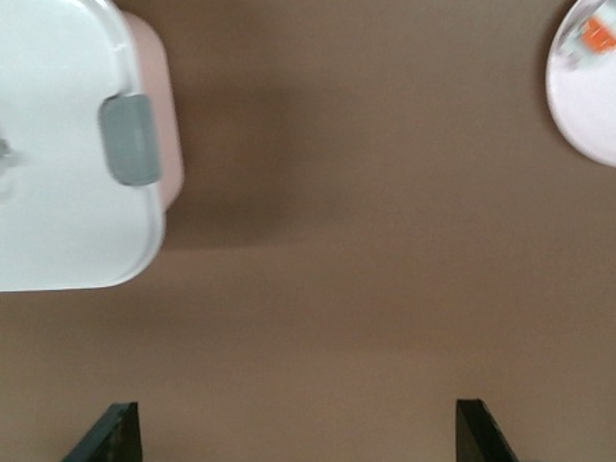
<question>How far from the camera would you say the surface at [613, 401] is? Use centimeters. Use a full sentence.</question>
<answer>The surface at [613, 401] lies at roughly 60.2 cm from the camera.</answer>
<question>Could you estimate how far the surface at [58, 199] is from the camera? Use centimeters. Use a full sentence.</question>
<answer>In camera coordinates, the surface at [58, 199] has a depth of 42.1 cm.</answer>
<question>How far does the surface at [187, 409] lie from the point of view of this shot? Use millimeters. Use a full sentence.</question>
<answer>The distance from the camera to the surface at [187, 409] is 671 mm.</answer>
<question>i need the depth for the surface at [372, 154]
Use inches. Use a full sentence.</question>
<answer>From the lens, the surface at [372, 154] is about 21.0 in away.</answer>
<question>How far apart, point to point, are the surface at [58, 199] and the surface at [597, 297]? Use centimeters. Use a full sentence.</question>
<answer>The surface at [58, 199] and the surface at [597, 297] sit about 52.9 cm from each other.</answer>
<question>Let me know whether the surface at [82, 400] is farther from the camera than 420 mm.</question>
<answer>Yes</answer>
